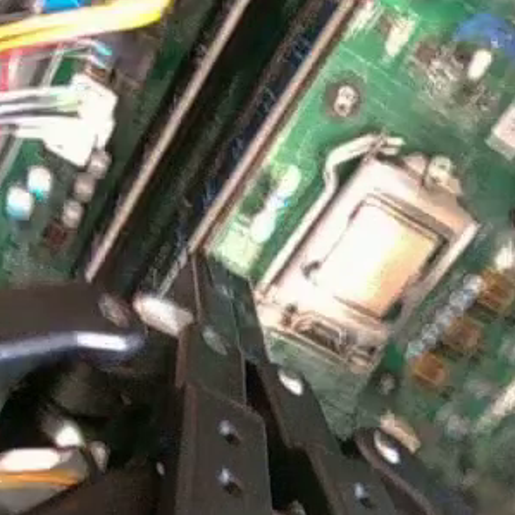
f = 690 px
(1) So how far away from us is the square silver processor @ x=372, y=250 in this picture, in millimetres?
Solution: 224 millimetres
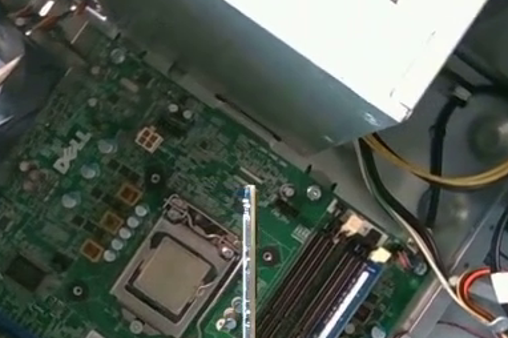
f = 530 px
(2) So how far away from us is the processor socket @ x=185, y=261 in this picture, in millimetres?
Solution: 287 millimetres
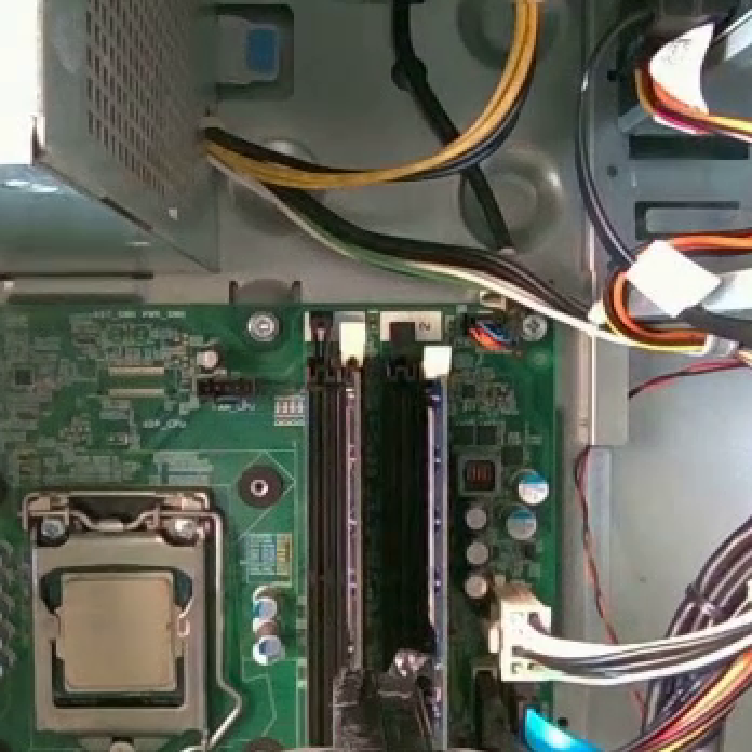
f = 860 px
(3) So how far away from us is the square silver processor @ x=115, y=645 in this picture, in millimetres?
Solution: 229 millimetres
